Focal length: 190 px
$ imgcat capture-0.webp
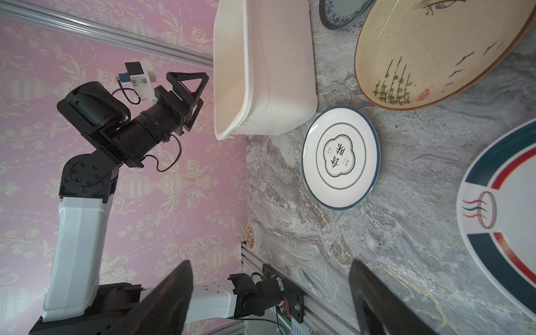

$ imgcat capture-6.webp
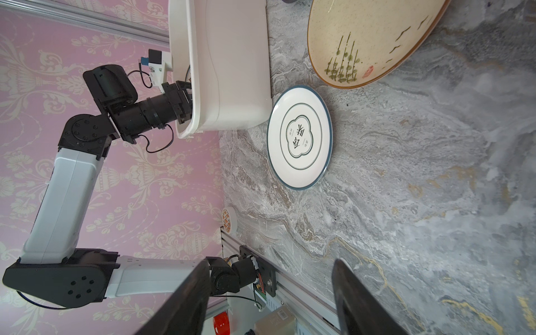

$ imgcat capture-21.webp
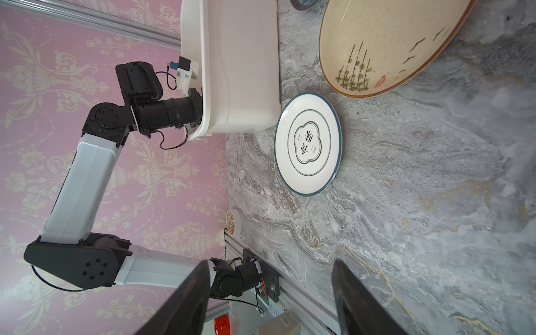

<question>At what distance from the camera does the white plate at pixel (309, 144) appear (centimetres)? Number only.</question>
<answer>35.8</answer>
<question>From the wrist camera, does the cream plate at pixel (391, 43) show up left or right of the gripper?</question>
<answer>right</answer>
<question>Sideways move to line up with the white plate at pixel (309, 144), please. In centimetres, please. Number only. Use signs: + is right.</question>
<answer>7.5</answer>
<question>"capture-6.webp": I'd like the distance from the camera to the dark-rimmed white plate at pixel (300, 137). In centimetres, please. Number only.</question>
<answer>36.0</answer>
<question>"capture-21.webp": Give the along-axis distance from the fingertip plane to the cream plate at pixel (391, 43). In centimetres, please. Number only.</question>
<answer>20.8</answer>
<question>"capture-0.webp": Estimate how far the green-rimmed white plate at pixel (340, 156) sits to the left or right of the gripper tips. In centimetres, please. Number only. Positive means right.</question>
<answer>13.5</answer>
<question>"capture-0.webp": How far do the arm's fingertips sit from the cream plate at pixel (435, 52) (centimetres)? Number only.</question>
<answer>30.7</answer>
